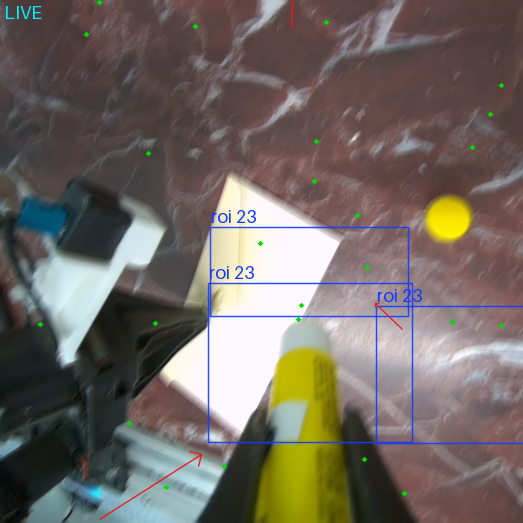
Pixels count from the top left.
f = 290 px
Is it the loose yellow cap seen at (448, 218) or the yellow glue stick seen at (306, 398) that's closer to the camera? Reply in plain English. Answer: Weighing the loose yellow cap seen at (448, 218) against the yellow glue stick seen at (306, 398) for camera distance, the nearer is the yellow glue stick.
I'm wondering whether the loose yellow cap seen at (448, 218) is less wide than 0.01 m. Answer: no
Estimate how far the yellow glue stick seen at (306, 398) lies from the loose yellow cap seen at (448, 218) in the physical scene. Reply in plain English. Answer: The vector from the loose yellow cap seen at (448, 218) to the yellow glue stick seen at (306, 398) has a length of 0.14 m.
